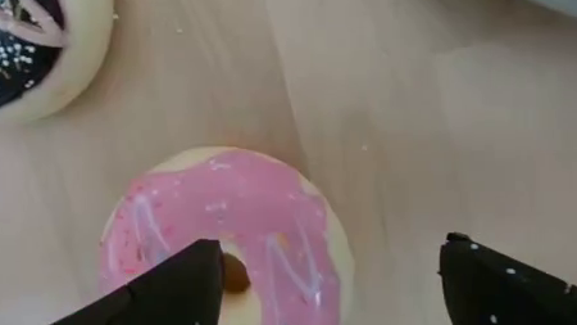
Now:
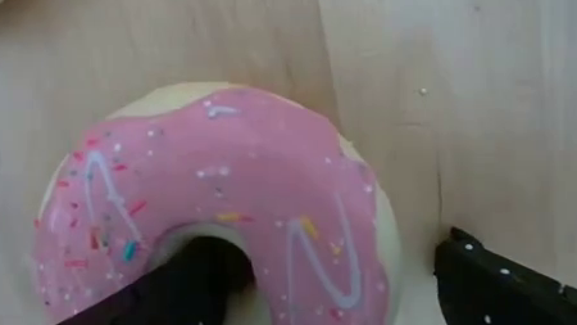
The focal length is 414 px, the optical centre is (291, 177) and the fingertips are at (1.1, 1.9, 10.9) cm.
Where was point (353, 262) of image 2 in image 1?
[311, 263]
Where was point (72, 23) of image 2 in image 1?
[125, 108]
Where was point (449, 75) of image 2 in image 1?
[381, 133]
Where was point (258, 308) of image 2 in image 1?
[251, 299]
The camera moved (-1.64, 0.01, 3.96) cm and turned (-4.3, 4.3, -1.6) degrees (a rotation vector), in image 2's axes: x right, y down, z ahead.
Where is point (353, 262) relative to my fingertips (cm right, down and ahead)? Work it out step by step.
Match in image 1: (311, 263)
Lens distortion: small
With the camera's turn undone = (311, 263) rotated by (4.3, -4.3, 1.6) degrees = (278, 231)
Parallax in x = 278 - 353 = -75 px
Pixels from centre = 278 - 291 = -13 px
Depth = (focal length · move right - pixels from centre · move ahead) / parallax = (414 · (-1.64) - (-13) · 3.96) / (-75) = (-678.96 - (-51.48)) / (-75) = -627.48 / (-75) = 8.4 cm
Right of the camera = (x - centre x) · depth / focal length = (353 - 291) · 8.4 / 414 = 1.3 cm
Down from the camera = (y - centre y) · depth / focal length = (262 - 177) · 8.4 / 414 = 1.7 cm
From the fingertips = (right, down, depth) - fingertips = (1.3, 1.7, 8.4) - (1.1, 1.9, 10.9) = (0.2, -0.2, -2.5) cm
Between the fingers? maybe
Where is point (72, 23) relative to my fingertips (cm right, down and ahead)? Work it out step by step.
Match in image 1: (125, 108)
Lens distortion: small
With the camera's turn undone = (125, 108) rotated by (4.3, -4.3, 1.6) degrees = (87, 67)
Parallax in y = 67 - 23 = 44 px
Pixels from centre = 67 - 177 = -110 px
Depth = (focal length · move down - pixels from centre · move ahead) / parallax = (414 · 0.01 - (-110) · 3.96) / 44 = (4.14 - (-435.6)) / 44 = 439.74 / 44 = 10.0 cm
Right of the camera = (x - centre x) · depth / focal length = (72 - 291) · 10.0 / 414 = -5.3 cm
Down from the camera = (y - centre y) · depth / focal length = (23 - 177) · 10.0 / 414 = -3.7 cm
From the fingertips = (right, down, depth) - fingertips = (-5.3, -3.7, 10.0) - (1.1, 1.9, 10.9) = (-6.4, -5.6, -0.9) cm
Between the fingers? no
